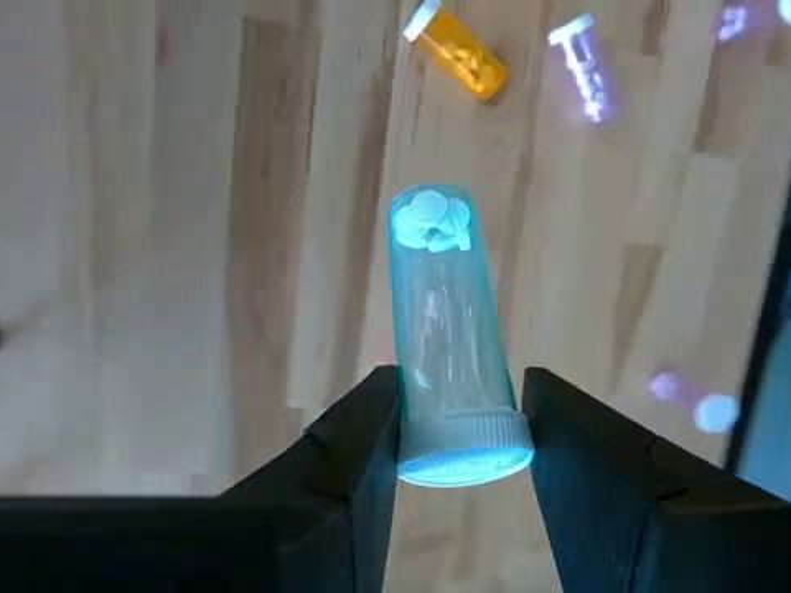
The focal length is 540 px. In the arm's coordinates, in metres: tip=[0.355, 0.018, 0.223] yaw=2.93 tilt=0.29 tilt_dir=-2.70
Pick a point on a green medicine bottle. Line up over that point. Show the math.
Green medicine bottle: pixel (449, 366)
Going straight down, the gripper lands at: (471, 393)
Gap right in the image ≈ -0.007 m
Gap up in the image ≈ 0.008 m
Image right, in the arm's axes = (cos(yaw), sin(yaw)) = (cos(2.93), sin(2.93)) = (-0.978, 0.210)
Image up, in the arm's axes = (-sin(yaw), cos(yaw)) = (-0.210, -0.978)
Move = gap right × image right + gap up × image up = -0.007 × (-0.978, 0.210) + 0.008 × (-0.210, -0.978) = (0.005, -0.009) m
Target = tip + move = (0.355, 0.018) + (0.005, -0.009) = (0.360, 0.009) m
Length of the move = √(0.005² + (-0.009)²) = 0.010 m
Lined up before moving (within 0.02 m)? 0.010 < 0.02, so yes
